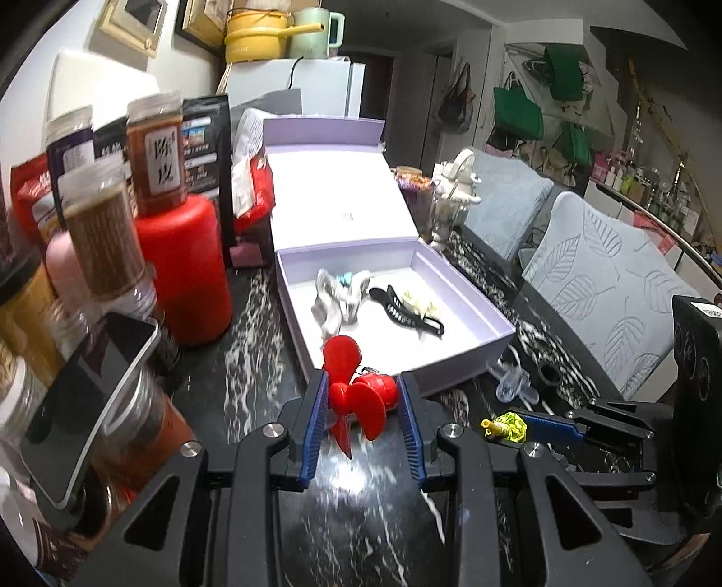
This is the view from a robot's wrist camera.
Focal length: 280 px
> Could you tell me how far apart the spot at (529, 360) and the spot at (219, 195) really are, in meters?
about 0.479 m
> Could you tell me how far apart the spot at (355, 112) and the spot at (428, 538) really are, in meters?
about 1.156 m
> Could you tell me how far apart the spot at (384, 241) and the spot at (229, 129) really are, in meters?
about 0.281 m
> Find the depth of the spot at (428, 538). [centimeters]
about 15.7 cm
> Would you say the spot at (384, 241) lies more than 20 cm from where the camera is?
yes
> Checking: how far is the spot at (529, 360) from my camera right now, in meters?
about 0.320 m
